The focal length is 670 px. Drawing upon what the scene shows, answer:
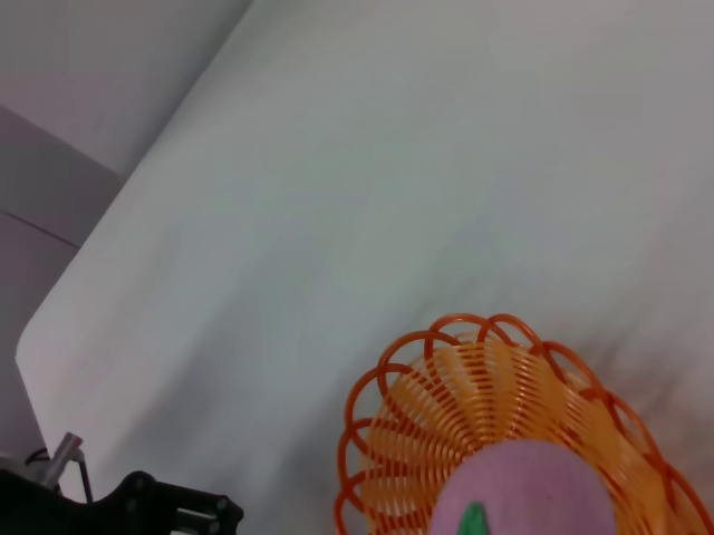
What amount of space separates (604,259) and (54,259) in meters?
0.929

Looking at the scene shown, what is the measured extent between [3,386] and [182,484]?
739 millimetres

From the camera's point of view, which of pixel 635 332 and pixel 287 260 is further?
pixel 287 260

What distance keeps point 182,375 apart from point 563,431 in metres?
0.297

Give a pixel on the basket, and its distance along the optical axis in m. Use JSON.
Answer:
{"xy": [446, 424], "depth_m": 0.314}

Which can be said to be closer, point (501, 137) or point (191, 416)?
point (501, 137)

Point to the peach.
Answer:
(524,490)

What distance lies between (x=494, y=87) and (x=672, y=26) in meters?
0.101

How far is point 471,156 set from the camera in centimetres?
39.9

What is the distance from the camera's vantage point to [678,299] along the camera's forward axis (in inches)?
11.31

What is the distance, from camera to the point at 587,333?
1.004 feet

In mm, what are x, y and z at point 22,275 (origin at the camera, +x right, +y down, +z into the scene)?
(-515, 10, 1028)

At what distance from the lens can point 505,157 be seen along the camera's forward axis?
38.2cm

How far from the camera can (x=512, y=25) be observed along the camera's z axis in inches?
16.76

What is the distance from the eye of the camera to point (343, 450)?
0.318 meters

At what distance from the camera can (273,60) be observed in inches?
23.81

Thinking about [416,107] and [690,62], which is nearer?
[690,62]

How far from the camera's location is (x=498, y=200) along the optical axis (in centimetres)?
37.3

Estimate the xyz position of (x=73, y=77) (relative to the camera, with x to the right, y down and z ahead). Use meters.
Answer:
(-0.268, -0.177, 0.628)
